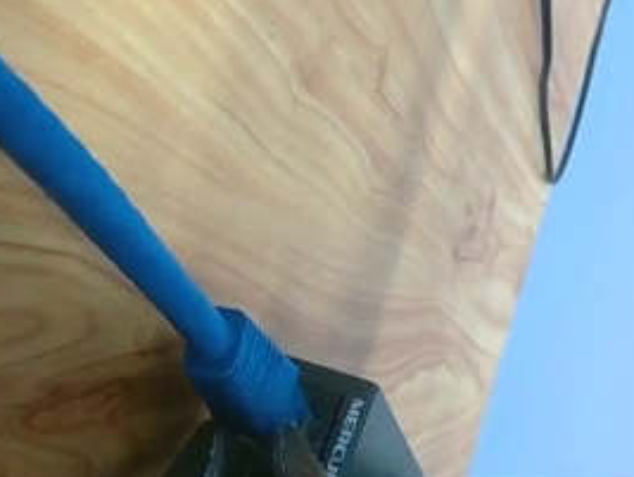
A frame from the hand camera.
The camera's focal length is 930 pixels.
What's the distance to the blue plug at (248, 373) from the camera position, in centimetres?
13 centimetres from the camera.

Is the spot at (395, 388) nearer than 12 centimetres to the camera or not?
no

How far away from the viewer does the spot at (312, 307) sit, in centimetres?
That's 19 centimetres.

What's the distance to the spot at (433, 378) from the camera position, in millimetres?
329 millimetres.

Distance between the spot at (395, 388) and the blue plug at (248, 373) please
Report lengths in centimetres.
roughly 16 centimetres

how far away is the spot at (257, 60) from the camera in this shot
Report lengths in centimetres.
About 14 centimetres from the camera.

